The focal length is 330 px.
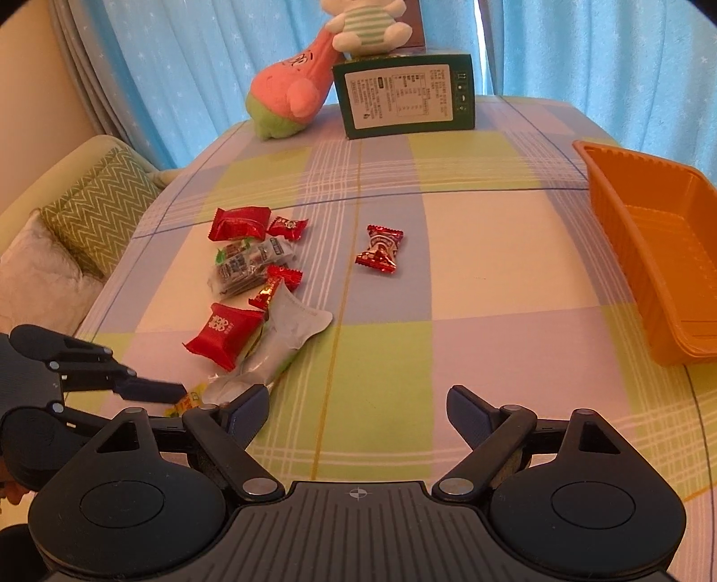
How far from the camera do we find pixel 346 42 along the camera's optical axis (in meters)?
0.368

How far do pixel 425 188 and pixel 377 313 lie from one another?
182 mm

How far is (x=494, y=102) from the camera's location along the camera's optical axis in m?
0.538

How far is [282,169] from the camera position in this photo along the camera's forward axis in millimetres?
452

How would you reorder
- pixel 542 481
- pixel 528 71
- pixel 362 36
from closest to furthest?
pixel 542 481 → pixel 362 36 → pixel 528 71

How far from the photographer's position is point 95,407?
24.8 cm

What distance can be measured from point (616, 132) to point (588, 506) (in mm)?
912

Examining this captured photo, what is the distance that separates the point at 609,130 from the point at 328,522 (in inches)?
36.94

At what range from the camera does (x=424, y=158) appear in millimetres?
405

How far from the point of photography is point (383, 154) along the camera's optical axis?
16.82 inches

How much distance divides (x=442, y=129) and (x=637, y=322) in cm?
39.3

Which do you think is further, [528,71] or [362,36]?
[528,71]

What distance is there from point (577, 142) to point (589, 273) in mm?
158

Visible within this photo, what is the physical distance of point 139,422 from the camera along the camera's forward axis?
0.238 ft

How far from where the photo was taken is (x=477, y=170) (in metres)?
0.369

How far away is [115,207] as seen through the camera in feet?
2.904

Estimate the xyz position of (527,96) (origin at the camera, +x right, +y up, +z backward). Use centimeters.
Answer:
(37.5, 46.8, -55.8)

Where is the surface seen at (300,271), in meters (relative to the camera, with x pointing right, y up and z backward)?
(-0.051, 0.035, -0.307)

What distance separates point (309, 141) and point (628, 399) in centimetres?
55.0

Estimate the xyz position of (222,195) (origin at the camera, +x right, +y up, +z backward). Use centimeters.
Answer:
(-19.3, 16.5, -44.0)

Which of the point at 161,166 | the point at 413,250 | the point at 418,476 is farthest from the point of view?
the point at 161,166

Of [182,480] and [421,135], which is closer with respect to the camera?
[182,480]
